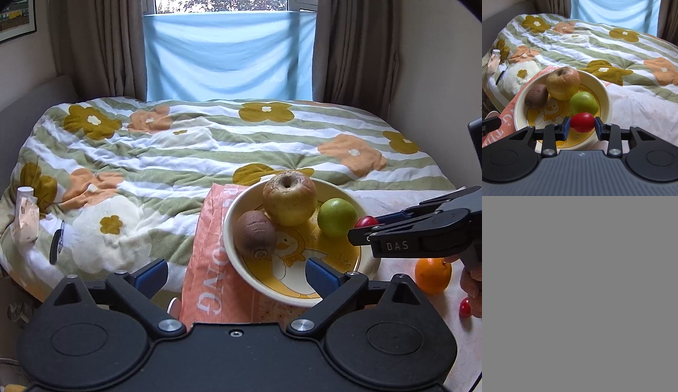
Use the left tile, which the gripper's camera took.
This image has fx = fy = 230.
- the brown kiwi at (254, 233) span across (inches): 1.9
